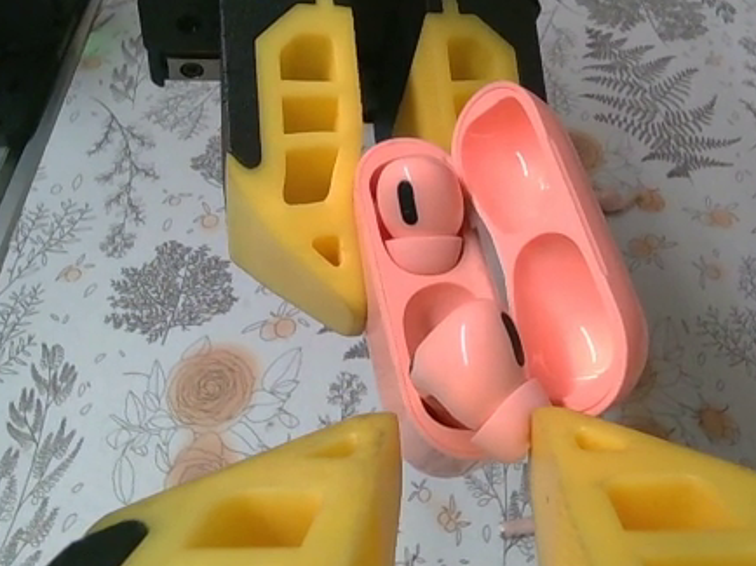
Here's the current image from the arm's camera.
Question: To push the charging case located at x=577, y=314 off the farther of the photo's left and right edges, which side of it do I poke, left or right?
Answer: right

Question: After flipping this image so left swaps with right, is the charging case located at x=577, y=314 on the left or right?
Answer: left

